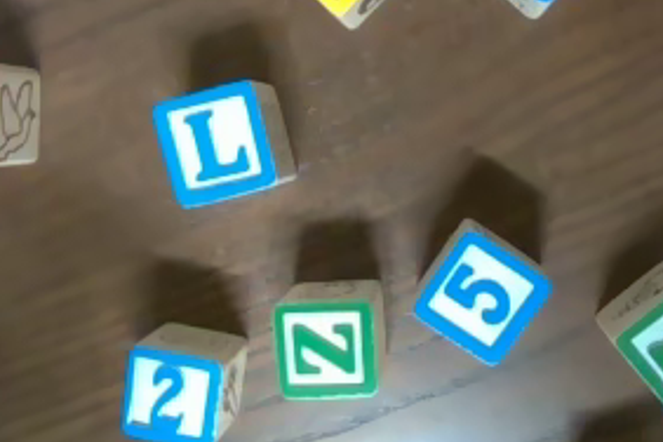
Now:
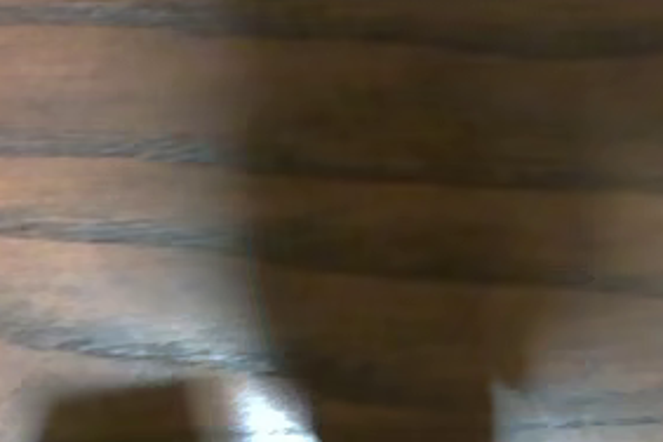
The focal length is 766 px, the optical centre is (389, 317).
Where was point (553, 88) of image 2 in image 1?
out of view
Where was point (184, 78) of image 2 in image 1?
out of view
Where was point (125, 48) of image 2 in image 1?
out of view
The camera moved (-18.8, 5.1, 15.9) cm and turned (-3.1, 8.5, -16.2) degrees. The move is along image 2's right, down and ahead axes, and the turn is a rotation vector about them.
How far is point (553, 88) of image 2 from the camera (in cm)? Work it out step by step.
In image 1: out of view, so can't triangulate
Depth ≈ 10.4 cm
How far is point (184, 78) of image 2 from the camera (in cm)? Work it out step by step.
In image 1: out of view, so can't triangulate
Depth ≈ 10.3 cm
